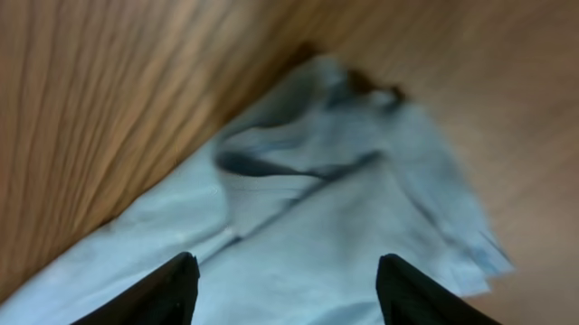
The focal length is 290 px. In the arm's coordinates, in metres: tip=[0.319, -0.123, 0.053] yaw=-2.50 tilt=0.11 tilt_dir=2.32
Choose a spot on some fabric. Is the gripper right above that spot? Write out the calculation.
Fabric: pixel (322, 188)
Spot straight below the gripper: (286, 168)
Offset right in the image ~ 0.019 m
Offset up in the image ~ -0.011 m
Image right, in the arm's axes = (cos(yaw), sin(yaw)) = (cos(-2.50), sin(-2.50)) = (-0.801, -0.598)
Image up, in the arm's axes = (-sin(yaw), cos(yaw)) = (0.598, -0.801)
Move = offset right * image right + offset up * image up = 0.019 * (-0.801, -0.598) + (-0.011) * (0.598, -0.801) = (-0.022, -0.003) m
Goal = tip + move = (0.319, -0.123) + (-0.022, -0.003) = (0.297, -0.126) m
Length of the move = sqrt((-0.022)**2 + (-0.003)**2) = 0.022 m
Lined up (within 0.02 m)? 0.022 >= 0.02, so no
